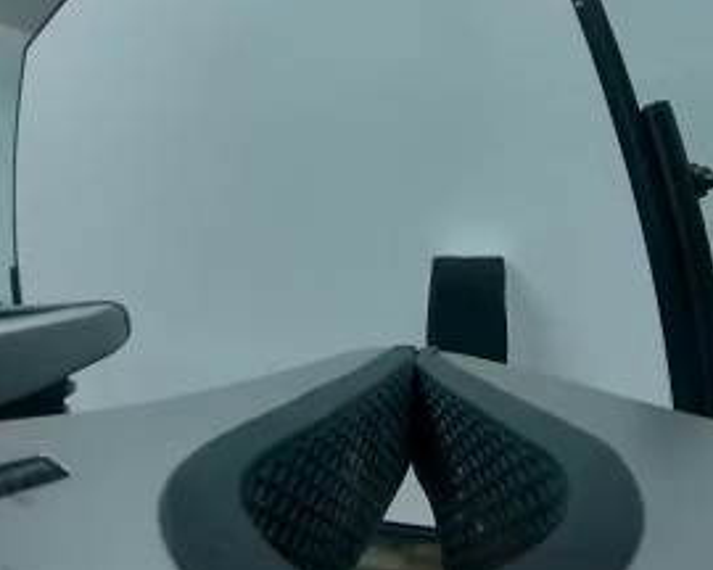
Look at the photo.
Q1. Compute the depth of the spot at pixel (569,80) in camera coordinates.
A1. 22.3 cm

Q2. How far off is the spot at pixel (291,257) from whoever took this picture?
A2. 37.5 cm

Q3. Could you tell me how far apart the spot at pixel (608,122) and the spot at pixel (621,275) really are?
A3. 10.5 cm

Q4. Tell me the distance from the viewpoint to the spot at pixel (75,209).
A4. 62.3 cm

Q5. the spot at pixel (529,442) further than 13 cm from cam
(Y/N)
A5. N

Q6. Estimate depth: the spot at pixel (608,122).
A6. 21.7 cm

